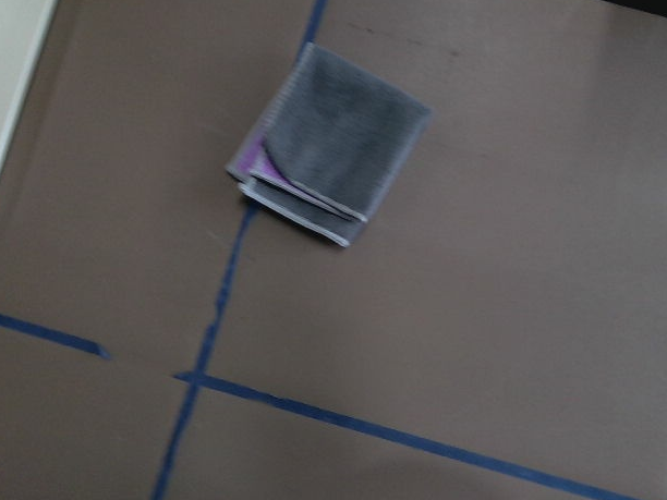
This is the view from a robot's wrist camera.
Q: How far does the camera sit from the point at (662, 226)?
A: About 41.8 centimetres.
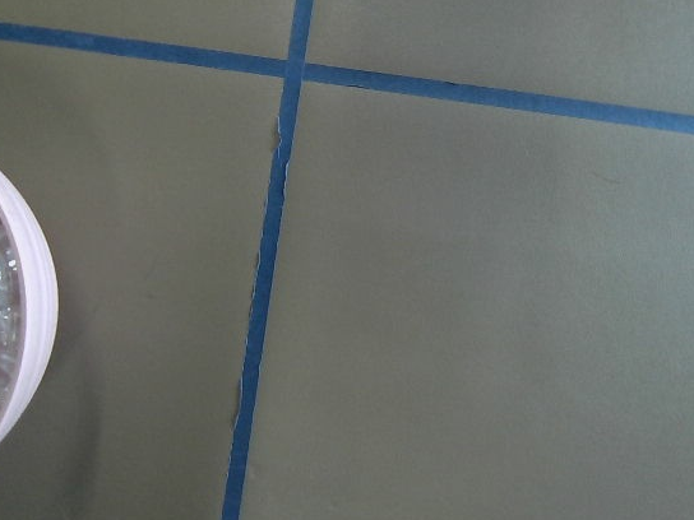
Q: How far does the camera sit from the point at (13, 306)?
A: About 28.0 centimetres.
